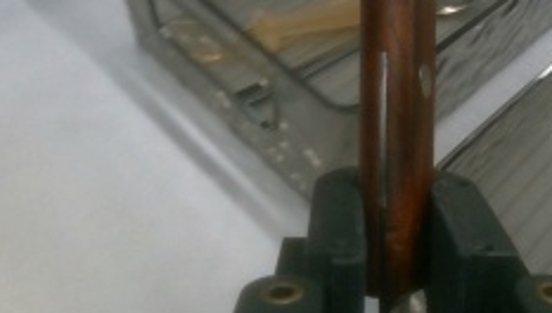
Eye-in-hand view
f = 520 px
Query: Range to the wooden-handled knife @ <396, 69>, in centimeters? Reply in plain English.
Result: The distance between the lens and the wooden-handled knife @ <396, 69> is 8.6 centimeters.
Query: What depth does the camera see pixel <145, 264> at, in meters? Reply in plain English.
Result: Along the camera's viewing axis, pixel <145, 264> is 0.223 meters out.
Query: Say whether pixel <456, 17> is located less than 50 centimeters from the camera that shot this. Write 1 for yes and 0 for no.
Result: 1
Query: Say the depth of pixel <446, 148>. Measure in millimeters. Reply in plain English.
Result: Along the camera's viewing axis, pixel <446, 148> is 259 millimeters out.
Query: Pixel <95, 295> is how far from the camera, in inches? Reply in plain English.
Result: Relative to the camera, pixel <95, 295> sits at a depth of 8.5 inches.
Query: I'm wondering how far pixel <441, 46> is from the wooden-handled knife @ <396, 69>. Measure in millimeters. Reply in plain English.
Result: A straight line from the wooden-handled knife @ <396, 69> to pixel <441, 46> would be 119 millimeters long.
